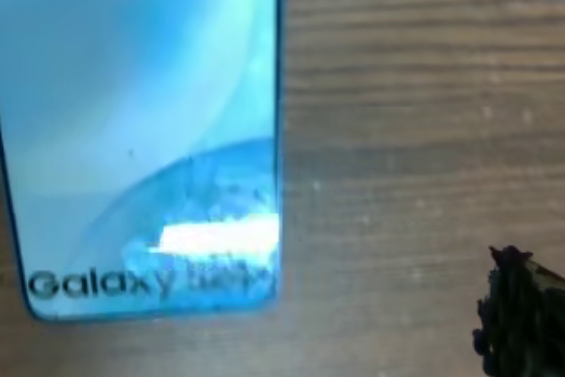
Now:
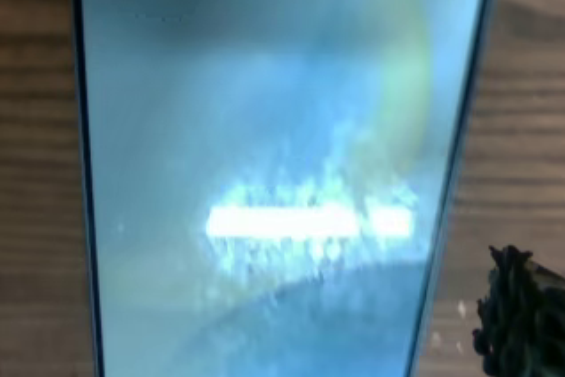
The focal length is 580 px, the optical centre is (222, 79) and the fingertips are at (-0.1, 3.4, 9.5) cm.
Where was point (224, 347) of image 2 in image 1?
[122, 227]
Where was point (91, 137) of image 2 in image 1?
out of view
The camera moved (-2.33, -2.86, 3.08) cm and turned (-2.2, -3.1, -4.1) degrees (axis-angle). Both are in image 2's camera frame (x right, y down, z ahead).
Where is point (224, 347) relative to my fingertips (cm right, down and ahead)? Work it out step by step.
Match in image 1: (122, 227)
Lens distortion: small
With the camera's turn undone = (122, 227) rotated by (2.2, 3.1, 4.1) degrees = (145, 196)
Shift in y = 196 - 347 = -151 px
Pixels from centre = 196 - 79 = 117 px
Depth = (focal length · move down - pixels from centre · move ahead) / shift = (580 · (-2.86) - 117 · 3.08) / (-151) = (-1658.8 - 360.36) / (-151) = -2019.16 / (-151) = 13.4 cm
Right of the camera = (x - centre x) · depth / focal length = (224 - 222) · 13.4 / 580 = 0.0 cm
Down from the camera = (y - centre y) · depth / focal length = (347 - 79) · 13.4 / 580 = 6.2 cm
Offset = (right, down, depth) - fingertips = (0.0, 6.2, 13.4) - (-0.1, 3.4, 9.5) = (0.1, 2.8, 3.9) cm
Between the fingers? no
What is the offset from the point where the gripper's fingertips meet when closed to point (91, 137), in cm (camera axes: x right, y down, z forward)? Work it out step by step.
Match in image 1: out of view, so can't triangulate
Depth by eye ≈ 11.4 cm
Right of the camera = (x - centre x) · depth / focal length = (91 - 222) · 11.4 / 580 = -2.6 cm
Down from the camera = (y - centre y) · depth / focal length = (137 - 79) · 11.4 / 580 = 1.1 cm
Offset = (right, down, depth) - fingertips = (-2.6, 1.1, 11.4) - (-0.1, 3.4, 9.5) = (-2.5, -2.3, 1.9) cm
Between the fingers? no
